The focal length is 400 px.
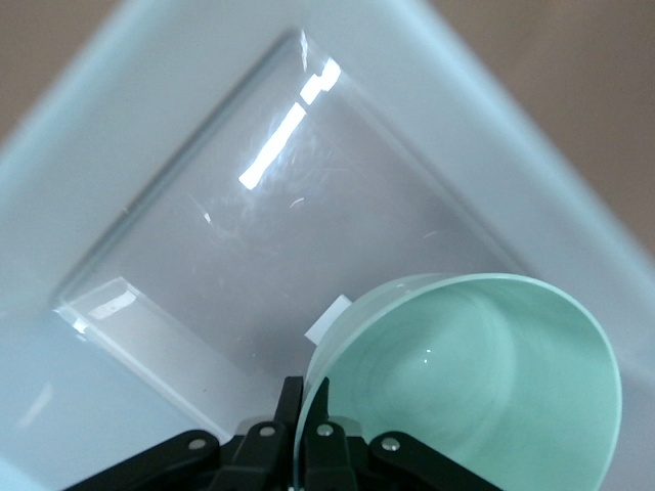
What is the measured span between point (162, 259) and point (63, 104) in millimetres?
104

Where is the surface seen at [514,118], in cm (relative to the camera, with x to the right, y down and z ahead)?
(10.8, -7.8, 23.2)

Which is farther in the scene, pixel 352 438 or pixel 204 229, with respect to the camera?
pixel 204 229

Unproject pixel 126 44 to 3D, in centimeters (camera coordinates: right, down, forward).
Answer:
(-11.5, -11.6, 22.1)

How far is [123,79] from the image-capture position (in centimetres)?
22.5

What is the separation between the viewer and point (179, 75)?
224mm

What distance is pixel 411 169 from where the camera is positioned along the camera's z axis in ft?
0.775

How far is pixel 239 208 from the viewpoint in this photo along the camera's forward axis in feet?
0.785

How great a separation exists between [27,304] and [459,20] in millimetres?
300

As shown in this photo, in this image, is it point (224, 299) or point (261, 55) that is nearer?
point (261, 55)

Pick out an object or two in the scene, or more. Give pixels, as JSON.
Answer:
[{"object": "clear bin", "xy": [287, 134]}]

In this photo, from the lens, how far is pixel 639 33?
0.223m

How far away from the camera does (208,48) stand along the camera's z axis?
0.222 m

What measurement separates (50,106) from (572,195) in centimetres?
31.4

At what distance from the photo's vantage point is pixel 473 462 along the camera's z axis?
0.193 m

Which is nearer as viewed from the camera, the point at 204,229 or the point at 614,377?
the point at 614,377

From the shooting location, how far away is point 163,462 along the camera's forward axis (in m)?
0.101

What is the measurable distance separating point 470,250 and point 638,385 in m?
0.146
